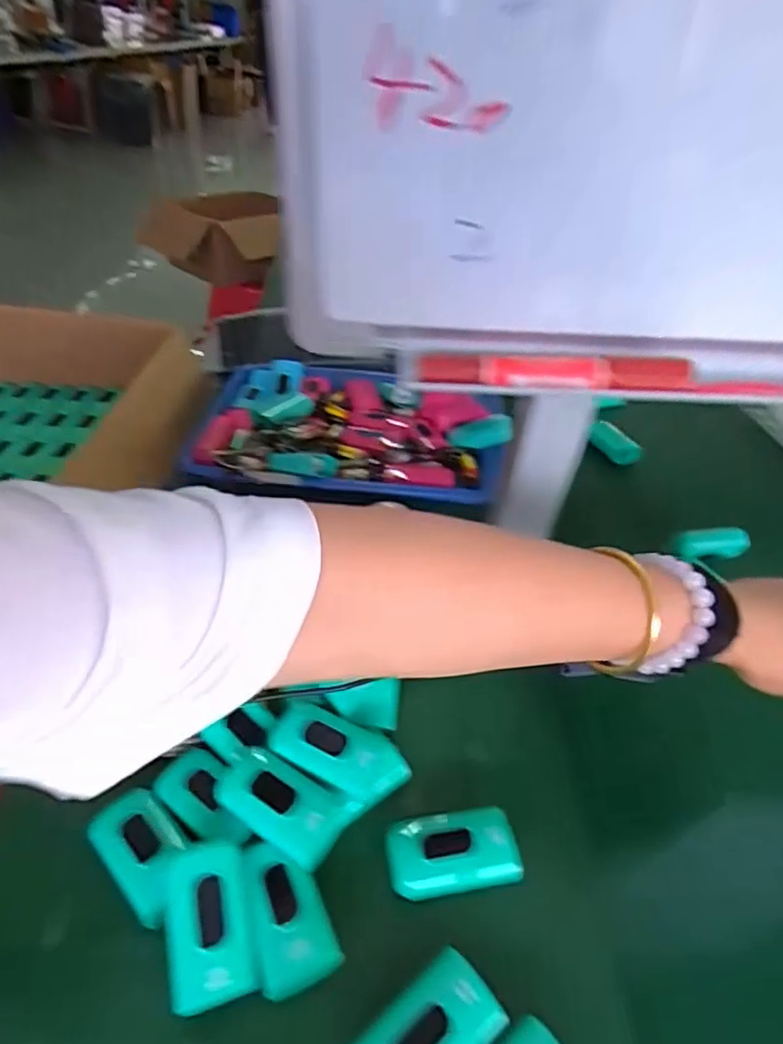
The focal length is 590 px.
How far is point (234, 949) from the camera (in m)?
0.277
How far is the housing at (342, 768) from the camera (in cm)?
34.5
